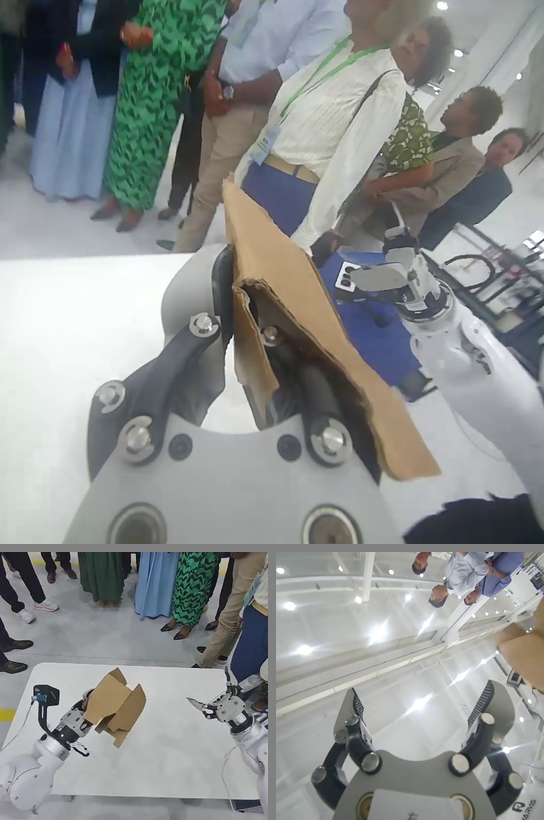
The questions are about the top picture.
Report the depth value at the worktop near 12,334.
~336 mm
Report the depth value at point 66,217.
~1446 mm
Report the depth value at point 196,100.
~1254 mm
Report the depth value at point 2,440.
~252 mm
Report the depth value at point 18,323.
~351 mm
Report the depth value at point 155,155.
~1396 mm
